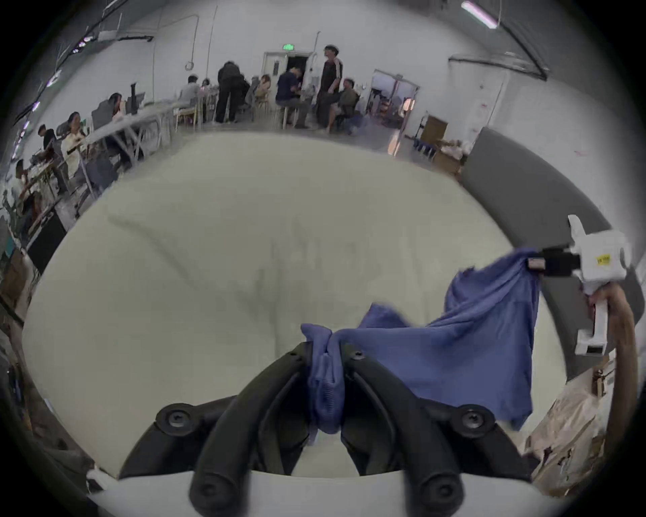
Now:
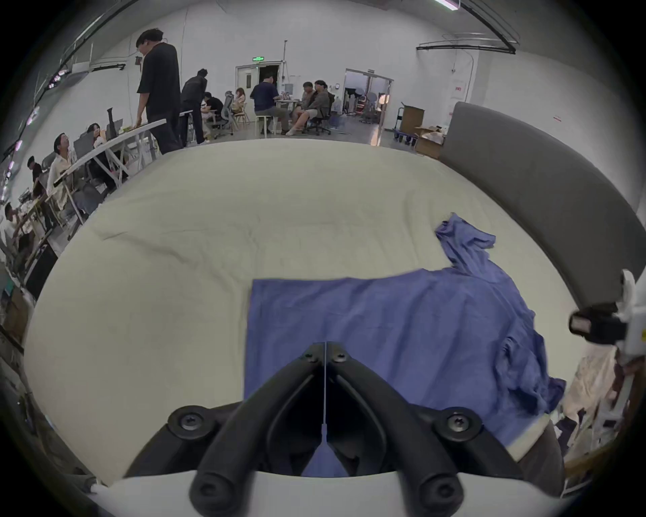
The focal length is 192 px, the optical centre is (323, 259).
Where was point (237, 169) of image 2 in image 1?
[257, 167]
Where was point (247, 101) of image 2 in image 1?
[272, 89]
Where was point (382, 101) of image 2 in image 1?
[406, 106]
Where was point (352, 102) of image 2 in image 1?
[376, 103]
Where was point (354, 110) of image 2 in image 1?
[377, 111]
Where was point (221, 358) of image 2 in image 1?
[236, 367]
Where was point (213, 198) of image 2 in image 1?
[232, 199]
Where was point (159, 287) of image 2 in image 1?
[176, 290]
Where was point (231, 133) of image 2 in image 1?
[252, 119]
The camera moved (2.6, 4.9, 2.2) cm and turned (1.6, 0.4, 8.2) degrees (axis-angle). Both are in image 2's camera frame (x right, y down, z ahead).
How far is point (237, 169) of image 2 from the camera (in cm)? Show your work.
Match in image 1: (257, 167)
Lens distortion: too large to triangulate
Estimated depth ≈ 59.0 cm
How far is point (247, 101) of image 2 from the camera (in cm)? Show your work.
Match in image 1: (272, 89)
Lens distortion: too large to triangulate
Estimated depth ≈ 393.2 cm
